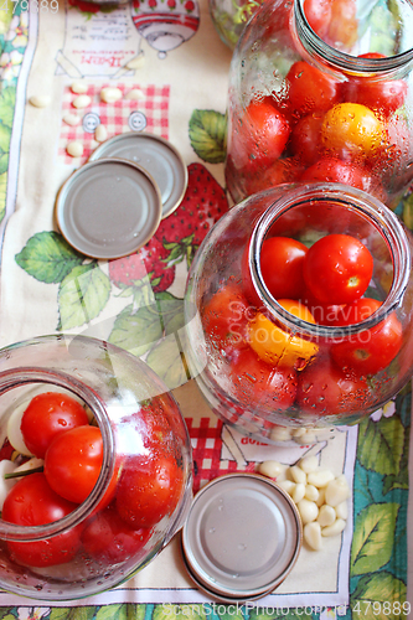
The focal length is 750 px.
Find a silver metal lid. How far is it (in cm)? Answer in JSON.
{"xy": [241, 537], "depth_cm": 52.5}
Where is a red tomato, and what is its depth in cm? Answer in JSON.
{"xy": [77, 464], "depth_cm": 43.4}
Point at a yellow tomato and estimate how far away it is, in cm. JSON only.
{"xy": [282, 339], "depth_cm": 44.0}
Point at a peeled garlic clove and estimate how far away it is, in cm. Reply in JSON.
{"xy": [16, 430], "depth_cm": 48.4}
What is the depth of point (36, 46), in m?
0.64
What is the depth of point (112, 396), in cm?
45.5
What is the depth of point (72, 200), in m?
0.59
